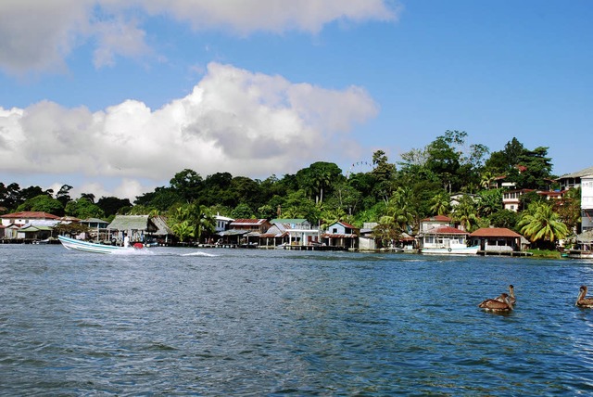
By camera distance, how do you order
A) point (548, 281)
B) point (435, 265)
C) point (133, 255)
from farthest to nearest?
point (133, 255)
point (435, 265)
point (548, 281)

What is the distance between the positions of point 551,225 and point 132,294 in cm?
6920

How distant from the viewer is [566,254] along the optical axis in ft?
243

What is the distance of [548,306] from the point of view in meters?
24.5

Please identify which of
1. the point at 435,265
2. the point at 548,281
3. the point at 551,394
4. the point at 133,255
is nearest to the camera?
the point at 551,394

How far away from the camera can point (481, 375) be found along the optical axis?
1245 cm

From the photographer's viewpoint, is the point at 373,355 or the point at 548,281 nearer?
the point at 373,355

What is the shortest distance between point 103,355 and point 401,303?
14697 millimetres

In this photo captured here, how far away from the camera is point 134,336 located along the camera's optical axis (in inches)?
625

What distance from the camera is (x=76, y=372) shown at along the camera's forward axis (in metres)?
12.0

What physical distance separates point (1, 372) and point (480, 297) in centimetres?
2240

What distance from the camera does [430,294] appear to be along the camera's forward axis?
28.3 metres

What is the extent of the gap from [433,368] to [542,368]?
2.75m

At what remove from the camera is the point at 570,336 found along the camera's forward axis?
17344 mm

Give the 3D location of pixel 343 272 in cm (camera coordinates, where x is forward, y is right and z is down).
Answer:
(4425, 389, 612)

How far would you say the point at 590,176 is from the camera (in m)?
79.8

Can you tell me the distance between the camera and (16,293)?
25.3 metres

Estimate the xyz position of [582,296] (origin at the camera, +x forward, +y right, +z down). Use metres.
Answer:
(23.98, 12.87, 4.40)

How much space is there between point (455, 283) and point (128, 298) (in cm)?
2108

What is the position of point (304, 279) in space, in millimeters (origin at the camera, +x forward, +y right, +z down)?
(36125, 534, 5500)

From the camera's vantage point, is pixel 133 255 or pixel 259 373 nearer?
pixel 259 373

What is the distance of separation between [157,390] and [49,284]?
72.1 ft

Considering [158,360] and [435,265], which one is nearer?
[158,360]
